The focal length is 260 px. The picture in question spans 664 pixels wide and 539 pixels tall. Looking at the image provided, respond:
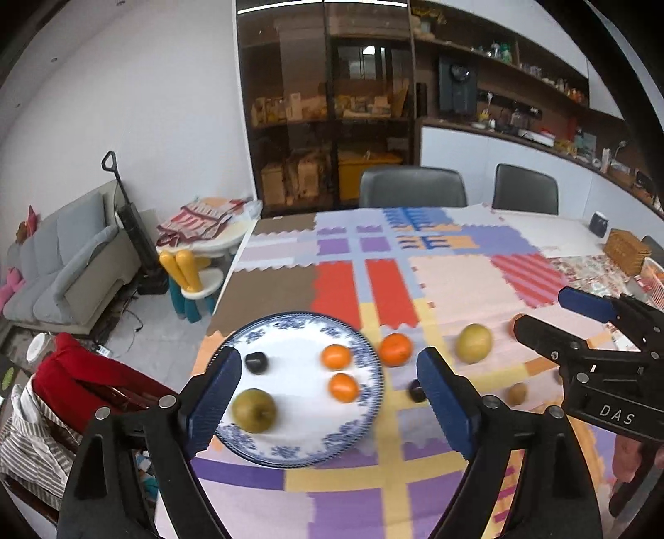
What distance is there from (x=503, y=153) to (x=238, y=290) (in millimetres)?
1409

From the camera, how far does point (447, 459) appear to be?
19.4cm

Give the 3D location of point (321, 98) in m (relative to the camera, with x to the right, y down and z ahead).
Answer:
(-0.036, -0.912, 1.031)

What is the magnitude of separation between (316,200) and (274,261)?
3.153 feet

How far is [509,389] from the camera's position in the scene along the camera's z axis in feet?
0.795

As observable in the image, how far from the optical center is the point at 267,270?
1.574 ft

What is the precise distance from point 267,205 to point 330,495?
4.498ft

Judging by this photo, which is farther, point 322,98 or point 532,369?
point 322,98

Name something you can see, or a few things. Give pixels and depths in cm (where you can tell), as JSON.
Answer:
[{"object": "green apple", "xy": [253, 410], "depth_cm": 21.6}, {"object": "small brown fruit", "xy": [516, 393], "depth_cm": 21.7}, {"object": "dark plum", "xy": [255, 362], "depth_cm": 28.5}, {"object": "wicker box", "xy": [626, 247]}, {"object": "sofa", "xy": [63, 265]}, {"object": "blue-and-white plate", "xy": [365, 352], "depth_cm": 30.2}]

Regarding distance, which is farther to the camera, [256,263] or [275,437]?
[256,263]

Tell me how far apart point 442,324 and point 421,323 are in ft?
0.107

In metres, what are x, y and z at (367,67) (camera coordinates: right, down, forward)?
(0.206, -1.143, 0.992)

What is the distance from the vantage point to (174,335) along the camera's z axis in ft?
4.256

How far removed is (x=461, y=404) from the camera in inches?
2.81

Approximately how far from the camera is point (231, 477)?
7.49 inches

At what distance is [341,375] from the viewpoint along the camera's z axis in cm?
26.1

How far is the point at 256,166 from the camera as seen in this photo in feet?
3.838

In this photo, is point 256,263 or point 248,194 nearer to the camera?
point 256,263
